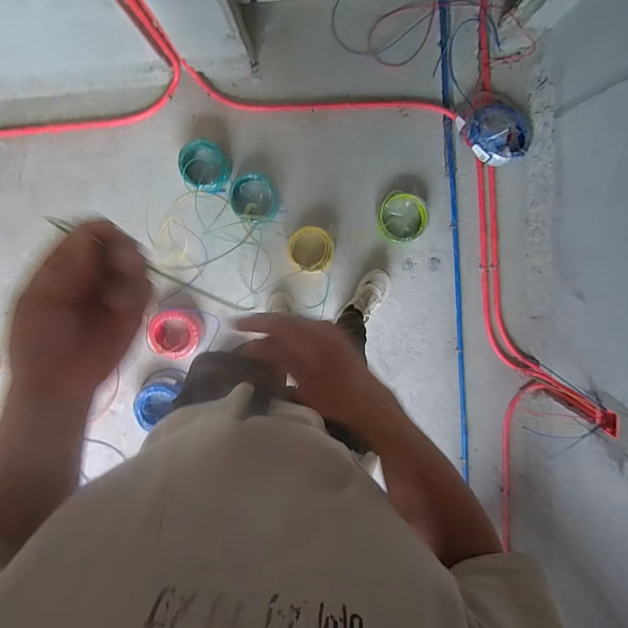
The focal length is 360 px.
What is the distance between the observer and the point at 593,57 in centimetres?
96.0

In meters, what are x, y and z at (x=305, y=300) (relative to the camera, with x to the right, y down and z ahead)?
(-0.033, -0.058, 1.401)

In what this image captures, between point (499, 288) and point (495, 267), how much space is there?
83 mm

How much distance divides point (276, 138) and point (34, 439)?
4.089 feet

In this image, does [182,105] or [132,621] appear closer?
[132,621]

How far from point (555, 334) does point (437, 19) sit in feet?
3.956

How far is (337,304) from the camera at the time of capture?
1.396 meters

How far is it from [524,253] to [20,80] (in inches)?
73.09

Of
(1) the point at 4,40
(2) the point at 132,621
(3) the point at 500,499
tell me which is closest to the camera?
(2) the point at 132,621

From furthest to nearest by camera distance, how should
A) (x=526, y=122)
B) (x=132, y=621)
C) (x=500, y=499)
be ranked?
(x=500, y=499) > (x=526, y=122) > (x=132, y=621)

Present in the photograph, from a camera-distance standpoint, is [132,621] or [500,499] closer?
[132,621]

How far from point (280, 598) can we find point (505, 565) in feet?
0.689

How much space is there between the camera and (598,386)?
1077 millimetres

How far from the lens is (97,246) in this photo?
0.820ft

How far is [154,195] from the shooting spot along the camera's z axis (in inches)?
53.35

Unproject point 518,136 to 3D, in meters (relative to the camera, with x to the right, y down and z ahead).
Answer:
(0.751, -0.651, 1.270)

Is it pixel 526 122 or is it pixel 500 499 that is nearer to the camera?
pixel 526 122

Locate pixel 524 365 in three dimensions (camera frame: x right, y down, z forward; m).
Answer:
(0.853, 0.205, 1.442)

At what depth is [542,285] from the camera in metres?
1.297

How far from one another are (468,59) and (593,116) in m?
0.508

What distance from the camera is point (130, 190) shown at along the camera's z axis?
1.341 meters

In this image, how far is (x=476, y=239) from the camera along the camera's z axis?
4.428 feet

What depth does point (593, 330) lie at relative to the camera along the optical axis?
1068mm
